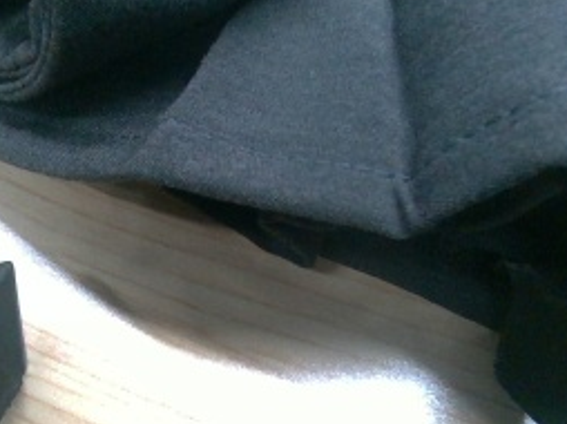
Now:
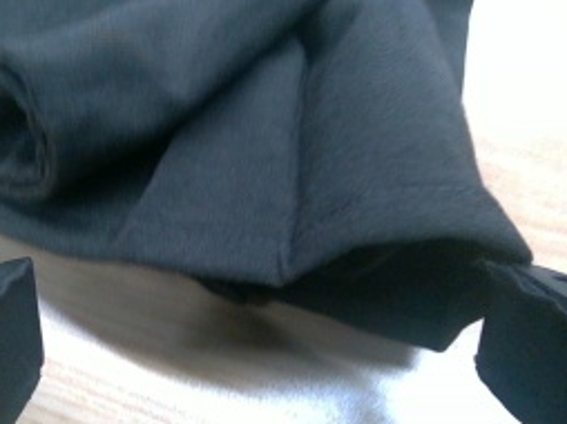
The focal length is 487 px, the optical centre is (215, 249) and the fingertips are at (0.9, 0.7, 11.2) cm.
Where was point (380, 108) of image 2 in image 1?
out of view
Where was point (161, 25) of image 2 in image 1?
out of view
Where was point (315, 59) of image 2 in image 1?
out of view
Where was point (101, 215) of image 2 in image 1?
[121, 119]
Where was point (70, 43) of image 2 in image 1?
out of view
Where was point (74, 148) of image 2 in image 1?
[86, 24]
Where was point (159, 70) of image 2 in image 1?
out of view
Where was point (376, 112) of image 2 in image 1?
out of view
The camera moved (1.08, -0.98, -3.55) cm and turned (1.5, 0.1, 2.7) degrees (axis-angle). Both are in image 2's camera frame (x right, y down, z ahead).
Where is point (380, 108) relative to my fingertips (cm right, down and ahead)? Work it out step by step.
In image 1: out of view, so can't triangulate
Depth by eye ≈ 10.3 cm
Right of the camera = (x - centre x) · depth / focal length = (380 - 215) · 10.3 / 487 = 3.5 cm
Down from the camera = (y - centre y) · depth / focal length = (108 - 249) · 10.3 / 487 = -3.0 cm
From the fingertips = (right, down, depth) - fingertips = (3.5, -3.0, 10.3) - (0.9, 0.7, 11.2) = (2.6, -3.7, -0.9) cm
Between the fingers? no
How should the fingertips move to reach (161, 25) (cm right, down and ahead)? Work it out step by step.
In image 1: out of view, so can't triangulate
Depth by eye ≈ 11.8 cm
Right of the camera = (x - centre x) · depth / focal length = (161 - 215) · 11.8 / 487 = -1.3 cm
Down from the camera = (y - centre y) · depth / focal length = (25 - 249) · 11.8 / 487 = -5.4 cm
From the fingertips = (right, down, depth) - fingertips = (-1.3, -5.4, 11.8) - (0.9, 0.7, 11.2) = (-2.2, -6.1, 0.6) cm
Between the fingers? no
